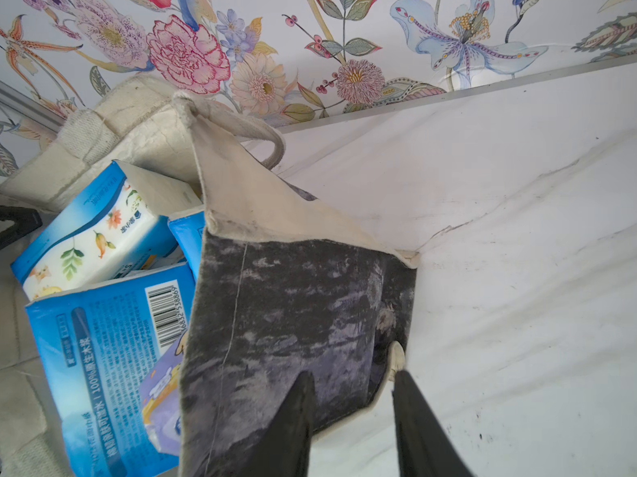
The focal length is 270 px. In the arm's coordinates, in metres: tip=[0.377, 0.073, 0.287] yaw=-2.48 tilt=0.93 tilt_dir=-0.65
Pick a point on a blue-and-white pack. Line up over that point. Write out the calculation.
Blue-and-white pack: pixel (107, 327)
Spot straight below the gripper: (426, 373)
Error right in the picture: about -0.200 m
Error up in the picture: about 0.031 m
Picture right, in the arm's axes = (cos(yaw), sin(yaw)) = (cos(-2.48), sin(-2.48)) = (-0.789, -0.614)
Picture up, in the arm's axes = (-sin(yaw), cos(yaw)) = (0.614, -0.789)
Move = error right * picture right + error up * picture up = -0.200 * (-0.789, -0.614) + 0.031 * (0.614, -0.789) = (0.177, 0.098) m
New position = tip + move = (0.377, 0.073) + (0.177, 0.098) = (0.554, 0.171) m
Length of the move = sqrt(0.177^2 + 0.098^2) = 0.202 m
Lined up to begin with (within 0.02 m)? 0.202 >= 0.02, so no
